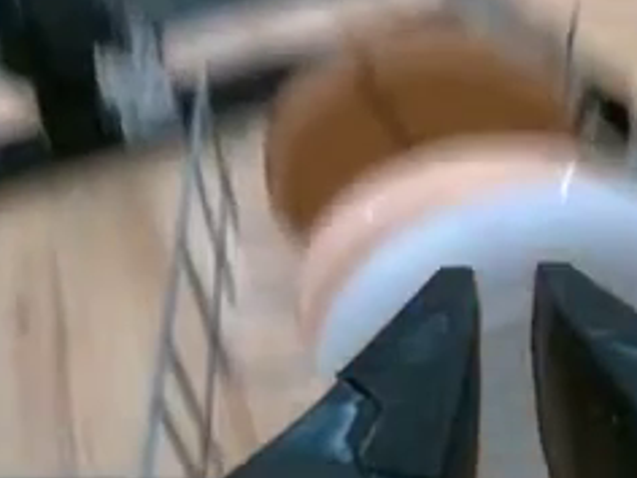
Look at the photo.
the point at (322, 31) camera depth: 831 mm
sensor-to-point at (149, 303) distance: 633 mm
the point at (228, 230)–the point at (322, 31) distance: 260 mm
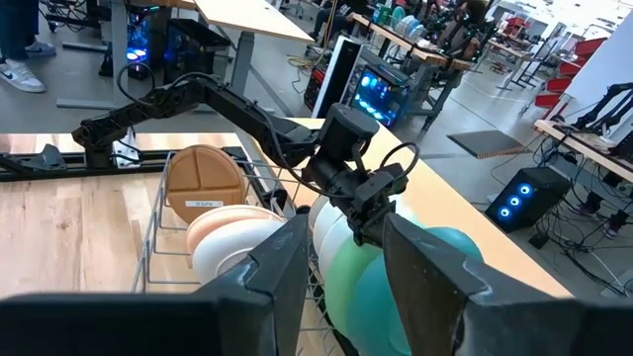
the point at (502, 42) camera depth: 4867 mm
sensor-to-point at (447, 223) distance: 1072 mm
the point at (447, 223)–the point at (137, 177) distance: 944 mm
